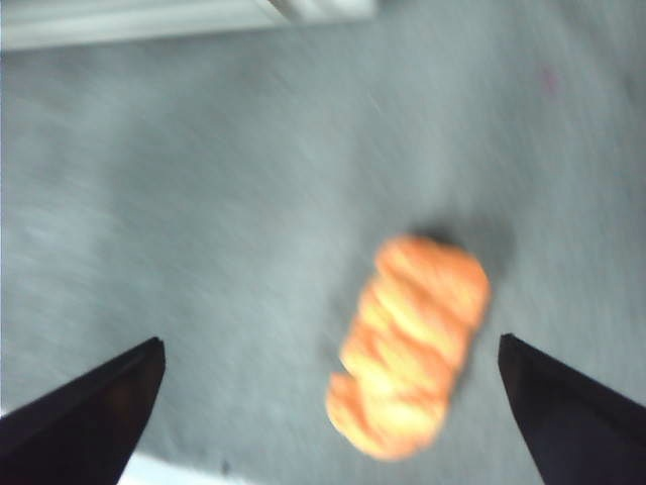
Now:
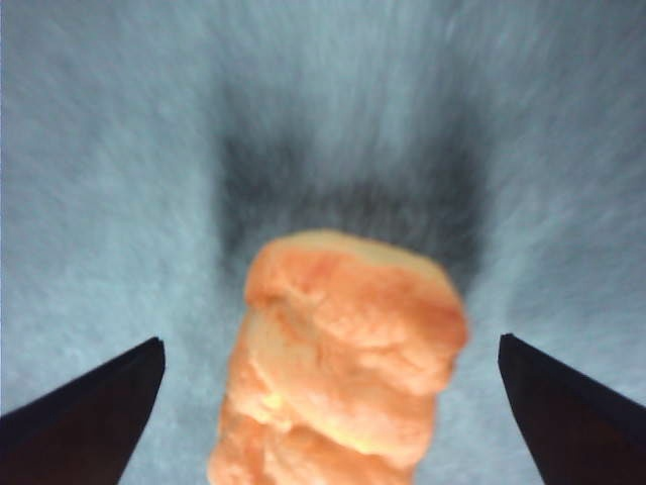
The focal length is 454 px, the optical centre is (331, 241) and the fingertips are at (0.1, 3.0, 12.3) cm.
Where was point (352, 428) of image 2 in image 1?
[423, 324]
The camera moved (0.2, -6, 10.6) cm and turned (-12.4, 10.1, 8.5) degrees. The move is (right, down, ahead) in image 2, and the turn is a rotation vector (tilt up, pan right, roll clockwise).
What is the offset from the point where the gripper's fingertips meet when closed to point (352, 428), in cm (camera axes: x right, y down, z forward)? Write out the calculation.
Same point in image 1: (423, 324)
Lens distortion: small
Without the rotation = (423, 324) rotated by (12.4, -10.1, -8.5) degrees = (345, 216)
Shift in y = 216 - 428 = -212 px
Pixels from centre = 216 - 241 = -25 px
Depth = (focal length · move down - pixels from centre · move ahead) / shift = (454 · (-6) - (-25) · 10.6) / (-212) = (-2724 - (-265)) / (-212) = -2459 / (-212) = 11.6 cm
Right of the camera = (x - centre x) · depth / focal length = (352 - 331) · 11.6 / 454 = 0.5 cm
Down from the camera = (y - centre y) · depth / focal length = (428 - 241) · 11.6 / 454 = 4.8 cm
From the fingertips = (right, down, depth) - fingertips = (0.5, 4.8, 11.6) - (0.1, 3.0, 12.3) = (0.4, 1.8, -0.7) cm
Would closing now pinch that exact spot? maybe
